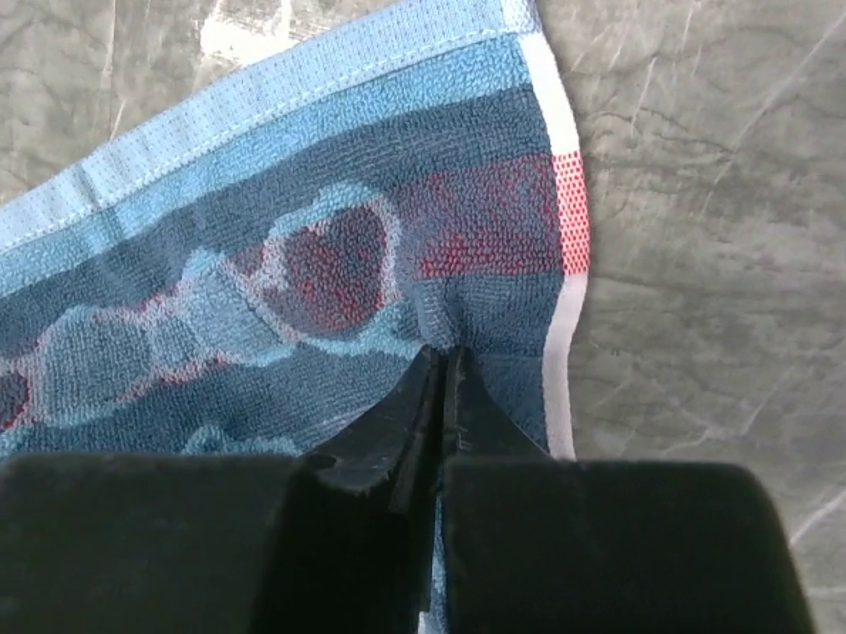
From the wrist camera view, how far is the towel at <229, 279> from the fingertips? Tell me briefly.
Distance is 0.062 metres.
